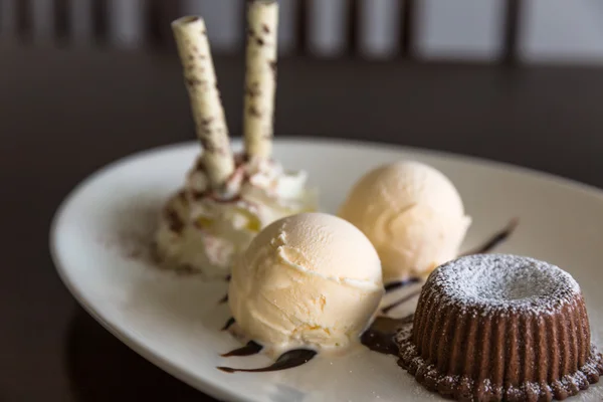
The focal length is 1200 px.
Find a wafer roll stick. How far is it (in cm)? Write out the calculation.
Location: (204, 96)
Edge pixels: (188, 16), (222, 183)
Size in pixels = sqrt((222 - 188)**2 + (183 - 16)**2) = 170 px
Actual size ~ 7.1 cm
Depth = focal length * actual size / size in pixels = 1200 * 7.1 / 170 = 50.1 cm
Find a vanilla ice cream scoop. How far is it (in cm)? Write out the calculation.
Location: (307, 283)
Edge pixels: (230, 308), (379, 261)
Size in pixels = sqrt((379 - 230)**2 + (308 - 261)**2) = 156 px
Actual size ~ 5.7 cm
Depth = focal length * actual size / size in pixels = 1200 * 5.7 / 156 = 43.8 cm
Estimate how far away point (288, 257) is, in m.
0.438
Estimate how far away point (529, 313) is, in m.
0.398
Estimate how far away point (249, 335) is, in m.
0.444
